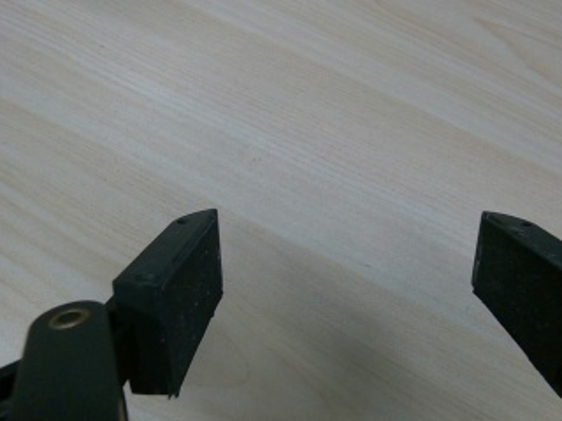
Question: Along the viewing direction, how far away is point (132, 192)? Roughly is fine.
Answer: 15 centimetres

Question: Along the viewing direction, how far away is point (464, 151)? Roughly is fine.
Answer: 16 centimetres

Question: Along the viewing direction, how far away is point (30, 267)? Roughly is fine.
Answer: 14 centimetres

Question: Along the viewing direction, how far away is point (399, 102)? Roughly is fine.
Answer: 17 centimetres

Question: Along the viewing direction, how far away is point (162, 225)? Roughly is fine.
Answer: 14 centimetres

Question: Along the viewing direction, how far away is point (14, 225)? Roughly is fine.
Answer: 14 centimetres

